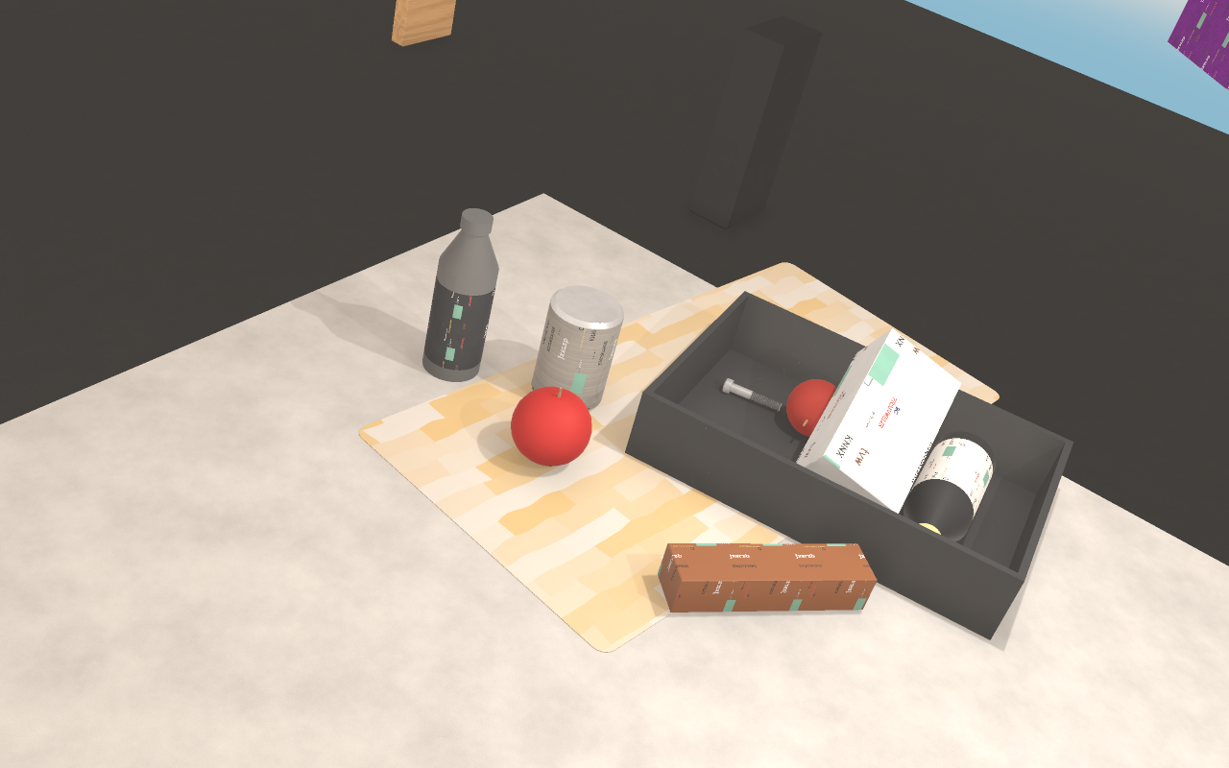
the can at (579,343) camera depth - 1189 millimetres.
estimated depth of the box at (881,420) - 1164 millimetres.
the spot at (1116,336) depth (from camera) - 3302 millimetres.
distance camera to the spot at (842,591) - 1080 millimetres.
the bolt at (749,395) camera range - 1318 millimetres.
